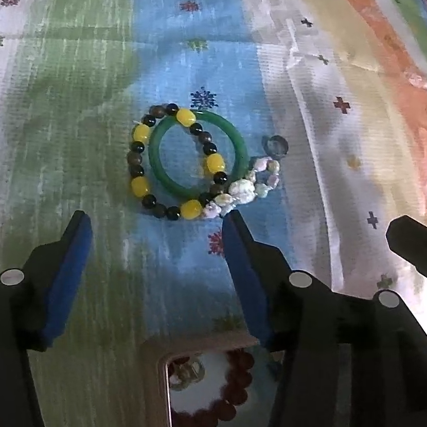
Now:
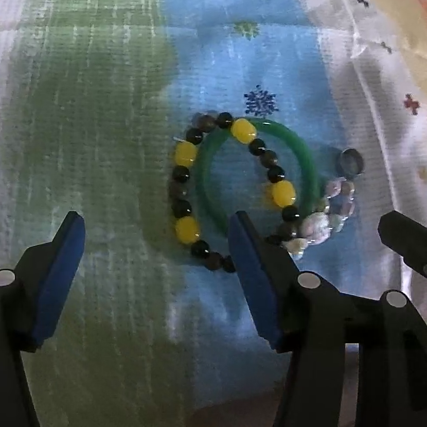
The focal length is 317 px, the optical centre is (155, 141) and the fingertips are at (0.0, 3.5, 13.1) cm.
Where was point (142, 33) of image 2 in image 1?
[116, 46]
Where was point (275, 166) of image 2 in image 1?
[209, 143]
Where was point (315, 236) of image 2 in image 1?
[240, 195]
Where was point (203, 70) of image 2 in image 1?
[159, 74]
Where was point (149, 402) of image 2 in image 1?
[106, 324]
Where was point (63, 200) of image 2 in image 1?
[49, 162]
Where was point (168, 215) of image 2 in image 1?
[126, 176]
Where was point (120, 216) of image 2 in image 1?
[91, 174]
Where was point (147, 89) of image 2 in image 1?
[116, 87]
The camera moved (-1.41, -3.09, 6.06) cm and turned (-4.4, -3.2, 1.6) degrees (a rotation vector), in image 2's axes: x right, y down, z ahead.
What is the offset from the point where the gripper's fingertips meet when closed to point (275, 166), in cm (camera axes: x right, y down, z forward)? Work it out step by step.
Match in image 1: (209, 143)
Lens distortion: small
Without the rotation = (209, 143) rotated by (4.4, 3.2, -1.6) degrees = (227, 117)
Parallax in y = 117 - 166 = -49 px
Pixels from centre = 117 - 141 = -24 px
Depth = (focal length × move down - pixels from centre × move ahead) / parallax = (317 × (-3.09) - (-24) × 6.06) / (-49) = (-979.53 - (-145.44)) / (-49) = -834.09 / (-49) = 17.0 cm
Right of the camera ≈ 6.8 cm
Down from the camera ≈ 1.4 cm
Offset = (right, down, depth) - fingertips = (6.8, 1.4, 17.0) - (0.0, 3.5, 13.1) = (6.8, -2.1, 3.9) cm
Would the fingertips close on that exact spot? no
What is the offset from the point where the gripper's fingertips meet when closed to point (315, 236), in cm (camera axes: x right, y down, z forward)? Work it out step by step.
Match in image 1: (240, 195)
Lens distortion: too large to triangulate
Depth ≈ 14.8 cm
Right of the camera ≈ 8.5 cm
Down from the camera ≈ 5.1 cm
Offset = (right, down, depth) - fingertips = (8.5, 5.1, 14.8) - (0.0, 3.5, 13.1) = (8.5, 1.6, 1.7) cm
Would the fingertips close on that exact spot? no
